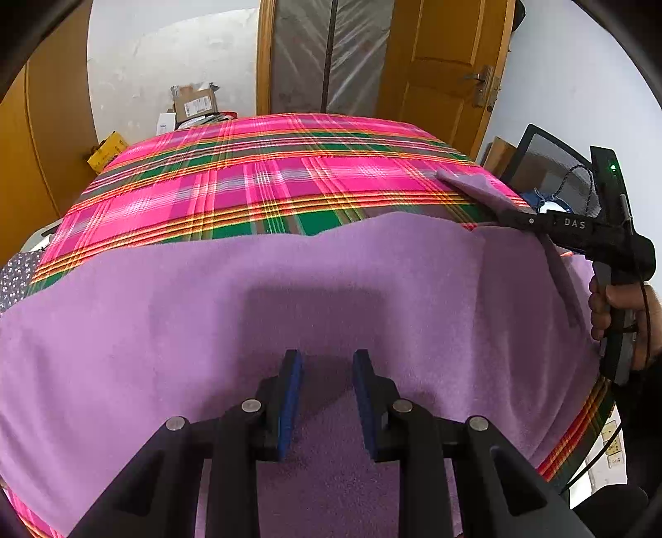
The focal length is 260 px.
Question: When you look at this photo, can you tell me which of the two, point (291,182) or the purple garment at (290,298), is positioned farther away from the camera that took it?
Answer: point (291,182)

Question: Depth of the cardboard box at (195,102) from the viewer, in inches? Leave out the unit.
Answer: 32.1

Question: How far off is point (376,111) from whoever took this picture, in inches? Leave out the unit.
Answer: 56.6

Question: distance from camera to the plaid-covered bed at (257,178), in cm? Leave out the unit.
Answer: 25.1

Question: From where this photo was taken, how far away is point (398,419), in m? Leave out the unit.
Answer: 0.069

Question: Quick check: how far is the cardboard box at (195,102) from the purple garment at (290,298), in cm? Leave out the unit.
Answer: 126.2

